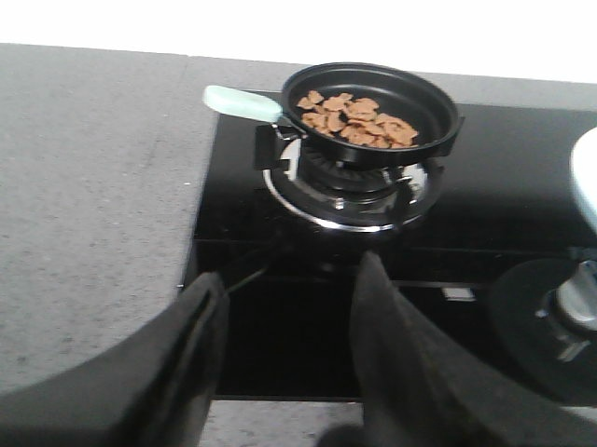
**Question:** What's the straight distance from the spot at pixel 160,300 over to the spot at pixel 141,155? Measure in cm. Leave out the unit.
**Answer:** 19.2

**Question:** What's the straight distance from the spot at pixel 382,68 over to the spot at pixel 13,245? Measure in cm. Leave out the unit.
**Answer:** 37.9

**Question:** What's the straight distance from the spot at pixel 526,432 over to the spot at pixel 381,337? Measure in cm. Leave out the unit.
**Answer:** 4.4

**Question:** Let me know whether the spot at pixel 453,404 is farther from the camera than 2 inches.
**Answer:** yes

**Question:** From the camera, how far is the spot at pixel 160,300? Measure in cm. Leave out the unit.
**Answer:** 34.8

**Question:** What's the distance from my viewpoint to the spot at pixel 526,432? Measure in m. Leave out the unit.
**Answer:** 0.061

